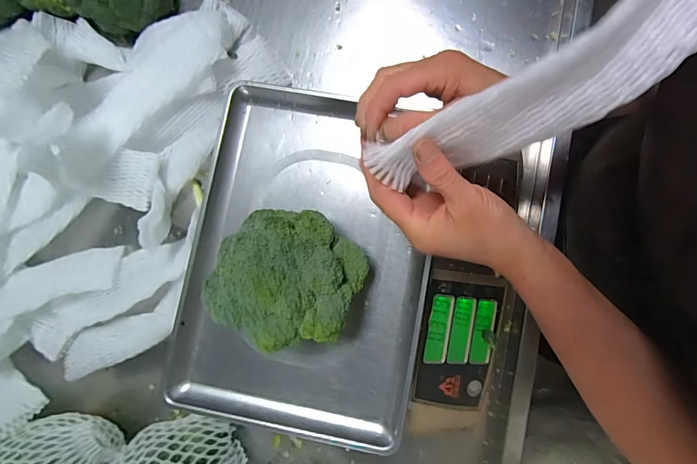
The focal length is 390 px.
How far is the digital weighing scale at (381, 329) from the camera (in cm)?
43.3
